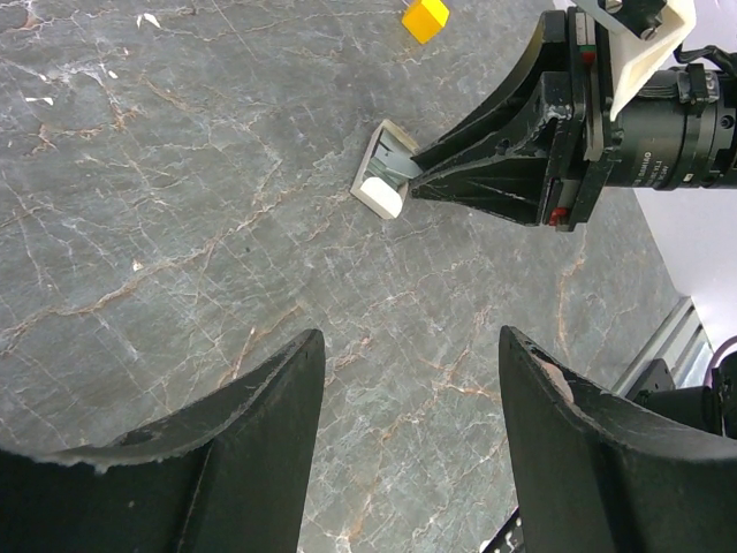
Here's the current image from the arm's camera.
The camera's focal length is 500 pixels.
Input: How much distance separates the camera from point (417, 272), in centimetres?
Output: Depth: 32.1 centimetres.
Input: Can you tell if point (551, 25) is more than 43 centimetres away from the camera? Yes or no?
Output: no
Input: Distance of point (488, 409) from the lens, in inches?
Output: 12.8 inches, roughly.
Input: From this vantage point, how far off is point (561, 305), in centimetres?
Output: The depth is 42.6 centimetres.
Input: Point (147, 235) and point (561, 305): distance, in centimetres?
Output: approx 33.7 centimetres
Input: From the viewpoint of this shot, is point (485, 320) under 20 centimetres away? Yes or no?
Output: no
